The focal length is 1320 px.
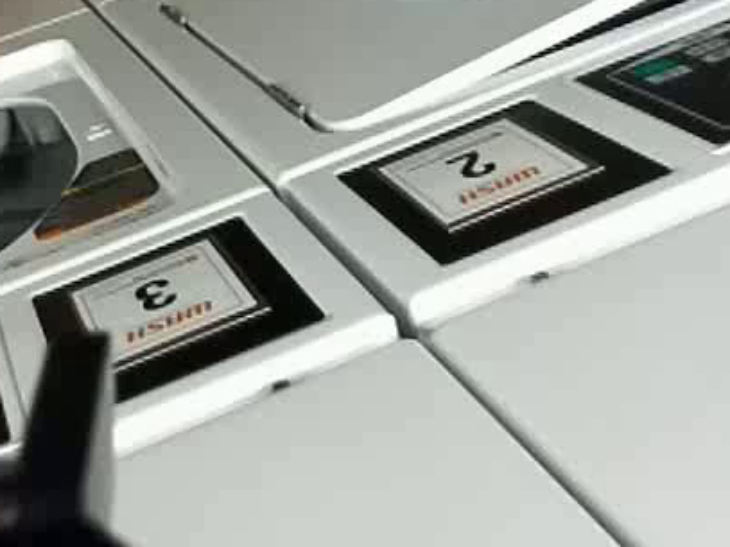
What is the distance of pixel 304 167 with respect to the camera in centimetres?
74.3

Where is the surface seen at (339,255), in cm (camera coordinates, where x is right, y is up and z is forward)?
(-1.4, 0.9, 65.4)

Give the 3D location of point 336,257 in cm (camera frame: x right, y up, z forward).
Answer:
(-1.6, 0.8, 65.9)

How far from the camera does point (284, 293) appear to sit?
24.46 inches

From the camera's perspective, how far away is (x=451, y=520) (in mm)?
468

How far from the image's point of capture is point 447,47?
835mm

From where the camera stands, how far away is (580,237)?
0.612m

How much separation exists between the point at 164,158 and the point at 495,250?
277 millimetres

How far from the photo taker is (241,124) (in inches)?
32.42

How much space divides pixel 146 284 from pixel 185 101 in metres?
0.279

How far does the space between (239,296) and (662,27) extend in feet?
1.135

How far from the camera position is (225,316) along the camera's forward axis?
616mm

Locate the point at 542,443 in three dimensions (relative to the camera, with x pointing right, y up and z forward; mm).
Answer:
(64, -62, 495)

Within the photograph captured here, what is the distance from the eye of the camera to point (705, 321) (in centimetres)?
54.0

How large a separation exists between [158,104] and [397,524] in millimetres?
503

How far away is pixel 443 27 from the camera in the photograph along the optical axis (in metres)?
0.873
